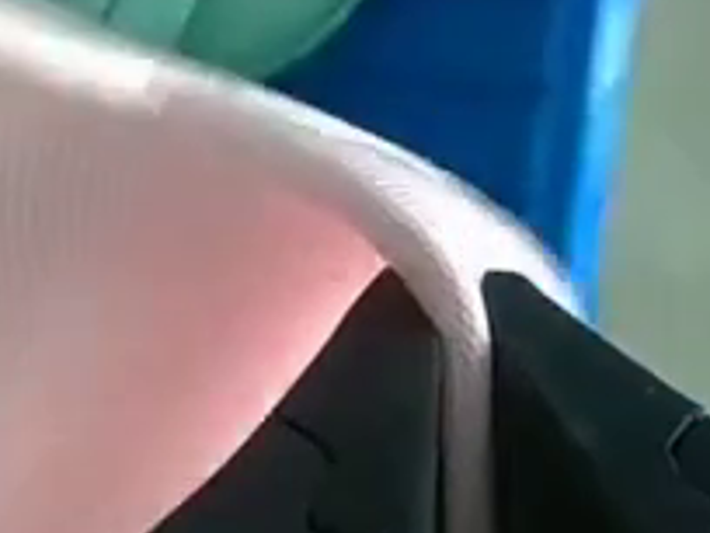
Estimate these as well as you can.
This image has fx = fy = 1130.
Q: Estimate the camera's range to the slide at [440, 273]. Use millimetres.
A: Approximately 97 millimetres.
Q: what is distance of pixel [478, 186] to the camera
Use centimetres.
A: Close to 34.4 centimetres.
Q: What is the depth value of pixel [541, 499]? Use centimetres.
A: Depth: 8.1 centimetres.
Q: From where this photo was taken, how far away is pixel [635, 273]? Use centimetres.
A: Roughly 199.7 centimetres from the viewpoint.
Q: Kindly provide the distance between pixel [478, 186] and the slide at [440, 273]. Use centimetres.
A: Around 25.0 centimetres.
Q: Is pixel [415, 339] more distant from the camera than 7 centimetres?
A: yep
